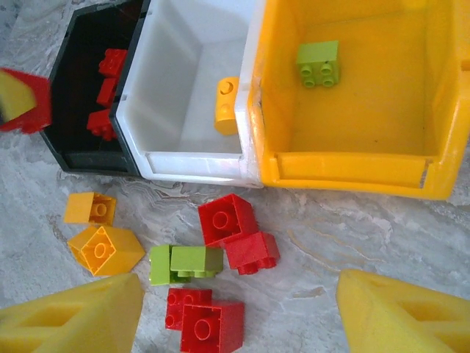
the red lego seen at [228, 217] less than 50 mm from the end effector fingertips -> Nope.
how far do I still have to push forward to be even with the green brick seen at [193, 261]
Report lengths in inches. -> About 4.2 in.
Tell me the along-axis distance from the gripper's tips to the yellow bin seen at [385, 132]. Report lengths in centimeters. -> About 14.4 cm.
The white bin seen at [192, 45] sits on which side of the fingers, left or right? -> Left.
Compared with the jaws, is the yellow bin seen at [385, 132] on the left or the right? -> Right.
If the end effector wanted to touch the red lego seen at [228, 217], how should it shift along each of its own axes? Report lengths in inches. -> 0.3 in left, 1.8 in down, 4.4 in forward.
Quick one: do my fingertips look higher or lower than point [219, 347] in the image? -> Higher.
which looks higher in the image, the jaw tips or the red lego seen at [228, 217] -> The red lego seen at [228, 217].
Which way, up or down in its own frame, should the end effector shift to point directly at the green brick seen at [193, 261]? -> Down.
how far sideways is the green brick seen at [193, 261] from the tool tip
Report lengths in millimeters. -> 34 mm left.
